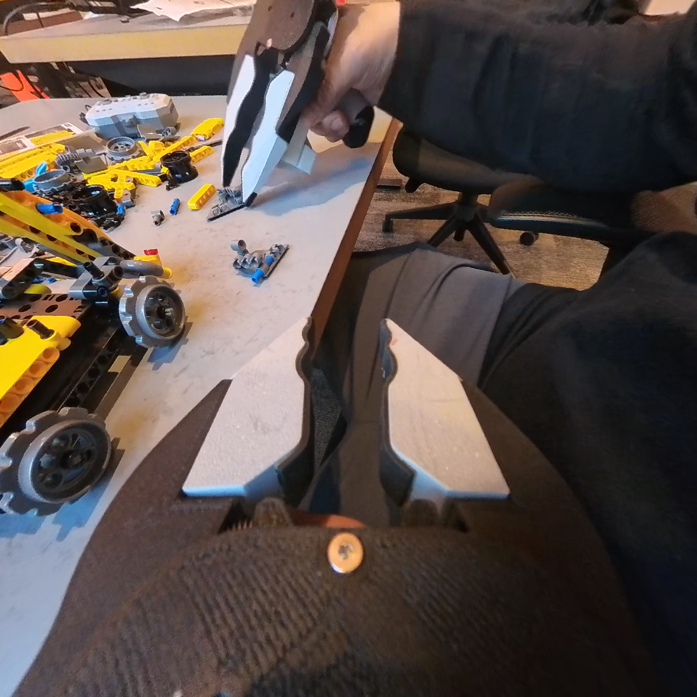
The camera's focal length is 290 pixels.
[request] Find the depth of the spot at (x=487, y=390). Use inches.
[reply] The camera is separated from the spot at (x=487, y=390) by 8.3 inches.
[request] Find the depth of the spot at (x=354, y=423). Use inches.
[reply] The camera is separated from the spot at (x=354, y=423) by 9.0 inches.
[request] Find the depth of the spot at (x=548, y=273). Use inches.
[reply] The camera is separated from the spot at (x=548, y=273) by 45.9 inches.
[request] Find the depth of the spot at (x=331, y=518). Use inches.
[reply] The camera is separated from the spot at (x=331, y=518) by 5.6 inches.
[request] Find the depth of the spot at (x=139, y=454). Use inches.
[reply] The camera is separated from the spot at (x=139, y=454) by 5.4 inches.
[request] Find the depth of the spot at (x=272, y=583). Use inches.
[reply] The camera is separated from the spot at (x=272, y=583) by 1.8 inches.
